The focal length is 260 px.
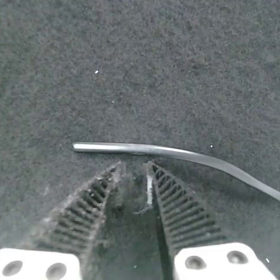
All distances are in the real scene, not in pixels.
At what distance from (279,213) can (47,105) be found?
14.6 cm

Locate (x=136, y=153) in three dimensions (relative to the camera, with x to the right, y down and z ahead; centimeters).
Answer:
(-0.2, 0.7, 13.4)

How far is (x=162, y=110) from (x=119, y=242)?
0.071 metres

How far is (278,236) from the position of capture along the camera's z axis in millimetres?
160

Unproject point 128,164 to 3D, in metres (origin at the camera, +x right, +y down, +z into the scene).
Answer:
(-0.006, 0.013, 0.136)

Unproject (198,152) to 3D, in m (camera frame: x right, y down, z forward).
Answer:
(0.032, 0.007, 0.145)

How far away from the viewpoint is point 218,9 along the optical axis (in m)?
0.146

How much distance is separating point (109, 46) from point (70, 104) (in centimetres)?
3.5

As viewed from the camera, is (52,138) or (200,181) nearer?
(52,138)

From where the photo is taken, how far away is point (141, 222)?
0.138 m

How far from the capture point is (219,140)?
14.9 cm

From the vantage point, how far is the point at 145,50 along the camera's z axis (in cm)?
13.7

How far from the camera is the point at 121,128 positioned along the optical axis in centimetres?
13.3

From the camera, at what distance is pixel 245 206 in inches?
6.08

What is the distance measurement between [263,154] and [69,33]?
4.97 inches

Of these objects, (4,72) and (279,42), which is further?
(279,42)

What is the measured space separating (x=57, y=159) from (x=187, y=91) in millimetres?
76

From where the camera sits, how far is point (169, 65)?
14.1cm

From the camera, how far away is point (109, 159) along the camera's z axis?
0.436 feet

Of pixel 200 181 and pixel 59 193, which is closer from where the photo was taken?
pixel 59 193

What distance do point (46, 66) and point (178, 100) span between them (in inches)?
2.68
